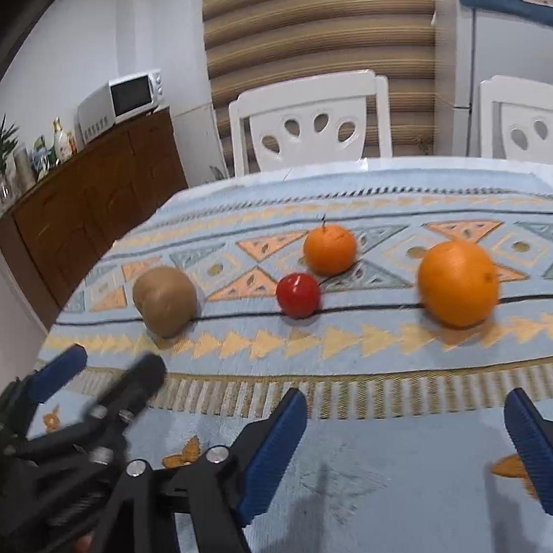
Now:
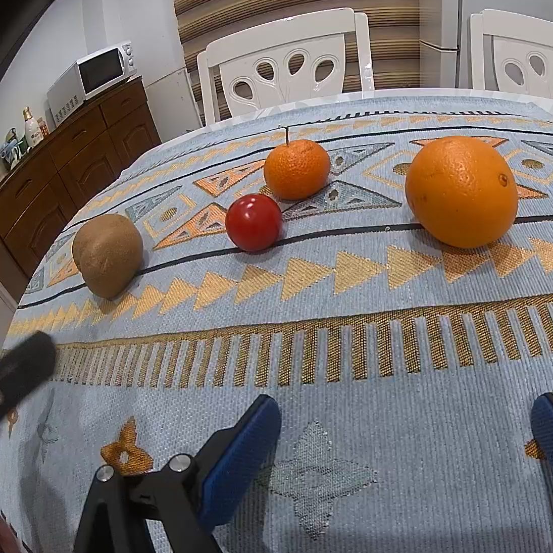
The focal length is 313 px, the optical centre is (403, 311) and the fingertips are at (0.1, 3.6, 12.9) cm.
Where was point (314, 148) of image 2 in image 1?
[345, 235]
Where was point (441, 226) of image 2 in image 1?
[441, 310]
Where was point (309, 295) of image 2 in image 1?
[343, 356]
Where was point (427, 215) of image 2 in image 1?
[431, 301]
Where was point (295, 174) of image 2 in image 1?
[329, 257]
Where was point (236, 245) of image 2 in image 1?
[283, 311]
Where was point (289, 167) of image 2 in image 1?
[325, 251]
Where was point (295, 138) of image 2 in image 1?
[324, 215]
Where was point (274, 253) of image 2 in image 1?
[314, 320]
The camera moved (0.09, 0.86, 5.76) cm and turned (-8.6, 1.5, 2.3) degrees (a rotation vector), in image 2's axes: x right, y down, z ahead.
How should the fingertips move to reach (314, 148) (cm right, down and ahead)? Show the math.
Same point in image 1: (345, 235)
Lens distortion: too large to triangulate
Estimated depth ≈ 17.7 cm
Right of the camera ≈ -5.8 cm
Down from the camera ≈ -10.6 cm
From the fingertips = (right, down, depth) - fingertips = (-5.8, -10.6, 17.7) - (0.1, 3.6, 12.9) = (-5.9, -14.2, 4.8) cm
If I closed now, would that point be between the fingertips? no
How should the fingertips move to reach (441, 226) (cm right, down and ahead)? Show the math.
Same point in image 1: (441, 310)
Lens distortion: too large to triangulate
Estimated depth ≈ 14.0 cm
Right of the camera = (x - centre x) × depth / focal length = (441 - 403) × 14.0 / 313 = 1.7 cm
Down from the camera = (y - centre y) × depth / focal length = (226 - 311) × 14.0 / 313 = -3.8 cm
From the fingertips = (right, down, depth) - fingertips = (1.7, -3.8, 14.0) - (0.1, 3.6, 12.9) = (1.6, -7.4, 1.1) cm
If I closed now, would that point be between the fingertips? no
